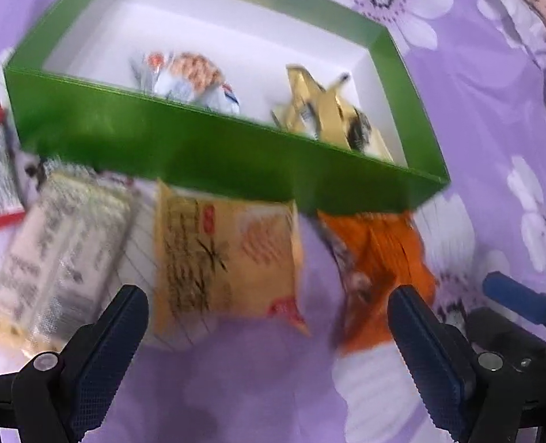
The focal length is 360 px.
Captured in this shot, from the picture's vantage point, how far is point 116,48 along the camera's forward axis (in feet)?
0.806

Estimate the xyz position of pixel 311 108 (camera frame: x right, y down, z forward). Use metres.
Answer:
(0.024, -0.070, 0.212)

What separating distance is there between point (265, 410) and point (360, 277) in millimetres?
96

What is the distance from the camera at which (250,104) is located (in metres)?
0.276

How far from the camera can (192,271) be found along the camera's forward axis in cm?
16.3

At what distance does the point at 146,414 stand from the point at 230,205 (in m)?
0.118

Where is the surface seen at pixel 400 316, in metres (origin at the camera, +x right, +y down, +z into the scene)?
(0.039, 0.030, 0.102)

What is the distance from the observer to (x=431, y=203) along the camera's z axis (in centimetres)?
30.0

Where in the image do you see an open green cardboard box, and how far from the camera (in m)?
(216, 145), 0.178 m

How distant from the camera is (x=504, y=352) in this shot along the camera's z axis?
5.32 inches

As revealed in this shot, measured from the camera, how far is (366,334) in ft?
0.620

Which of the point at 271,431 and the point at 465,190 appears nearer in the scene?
the point at 271,431

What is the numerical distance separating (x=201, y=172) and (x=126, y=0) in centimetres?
22.1

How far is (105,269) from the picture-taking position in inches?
6.22

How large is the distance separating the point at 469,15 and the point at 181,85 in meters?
0.541

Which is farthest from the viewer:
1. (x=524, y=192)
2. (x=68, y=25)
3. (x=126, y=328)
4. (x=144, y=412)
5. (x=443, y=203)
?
(x=524, y=192)

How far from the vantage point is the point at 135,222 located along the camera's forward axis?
0.193 meters

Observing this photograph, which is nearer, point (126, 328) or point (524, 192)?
point (126, 328)
